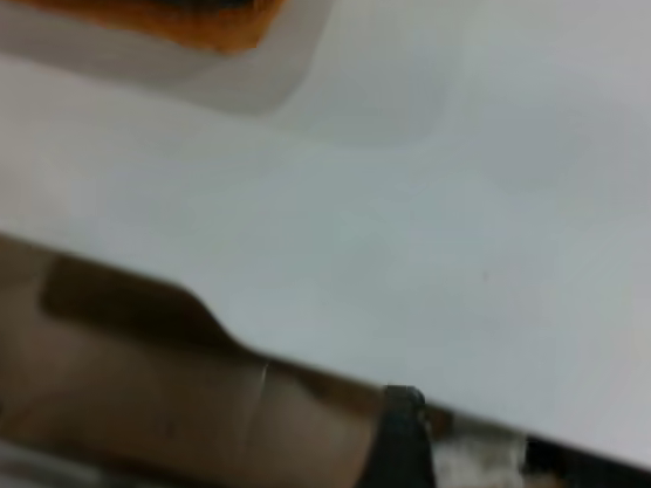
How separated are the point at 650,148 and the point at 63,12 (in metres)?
0.370

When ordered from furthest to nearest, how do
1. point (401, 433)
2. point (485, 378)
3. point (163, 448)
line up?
point (163, 448) → point (485, 378) → point (401, 433)

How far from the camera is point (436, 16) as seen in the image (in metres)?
0.453

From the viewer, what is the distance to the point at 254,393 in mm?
997

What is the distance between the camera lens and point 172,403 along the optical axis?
1001 millimetres

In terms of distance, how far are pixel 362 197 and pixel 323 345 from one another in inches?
3.70

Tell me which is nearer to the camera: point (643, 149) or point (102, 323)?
point (643, 149)

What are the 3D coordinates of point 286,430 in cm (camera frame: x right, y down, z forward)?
(-5.4, 25.9, 99.1)

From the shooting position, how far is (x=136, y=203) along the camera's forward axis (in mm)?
440

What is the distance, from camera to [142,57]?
1.491 feet

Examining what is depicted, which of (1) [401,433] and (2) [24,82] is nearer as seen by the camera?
(1) [401,433]

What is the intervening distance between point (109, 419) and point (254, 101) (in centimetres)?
69.6

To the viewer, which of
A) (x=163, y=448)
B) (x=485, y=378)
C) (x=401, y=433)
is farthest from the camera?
(x=163, y=448)

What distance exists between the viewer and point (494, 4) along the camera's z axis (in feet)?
1.489

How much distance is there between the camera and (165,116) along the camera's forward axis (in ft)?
1.472

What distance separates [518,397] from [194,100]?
26.8 centimetres

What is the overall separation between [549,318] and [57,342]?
2.575 feet

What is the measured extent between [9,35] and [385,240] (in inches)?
10.77

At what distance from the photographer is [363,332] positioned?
42.6 centimetres

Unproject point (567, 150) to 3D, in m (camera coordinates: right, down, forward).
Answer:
(0.148, -0.058, 0.440)

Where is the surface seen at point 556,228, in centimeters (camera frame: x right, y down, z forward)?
(14.0, -0.9, 43.3)

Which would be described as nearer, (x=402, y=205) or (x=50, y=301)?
(x=402, y=205)

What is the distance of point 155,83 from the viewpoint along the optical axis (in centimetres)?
45.2
